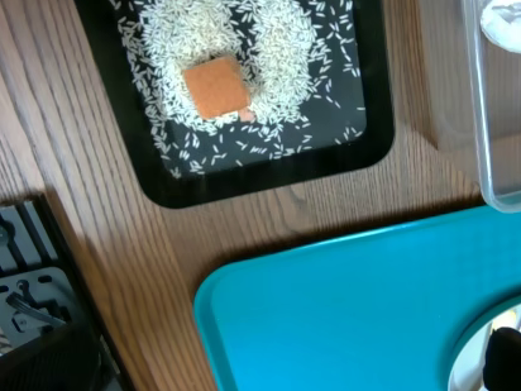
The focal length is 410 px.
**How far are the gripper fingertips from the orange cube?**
22.5 cm

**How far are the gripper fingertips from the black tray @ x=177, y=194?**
24.9 cm

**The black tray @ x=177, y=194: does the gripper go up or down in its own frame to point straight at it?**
down

